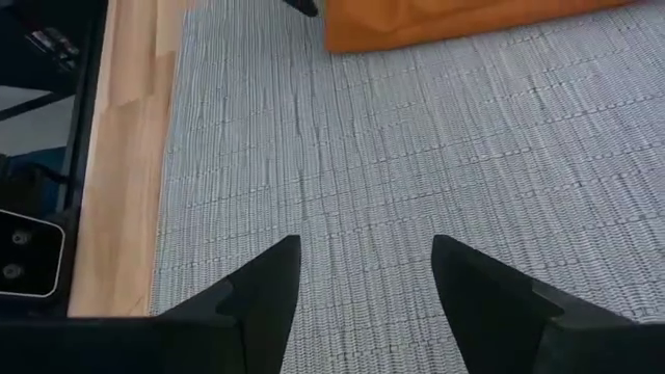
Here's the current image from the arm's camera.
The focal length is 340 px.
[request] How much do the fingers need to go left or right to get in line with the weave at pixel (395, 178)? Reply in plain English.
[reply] I need to move sideways to line up with the weave at pixel (395, 178), and the move is 2.1 cm right.
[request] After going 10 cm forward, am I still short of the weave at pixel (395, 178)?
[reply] No
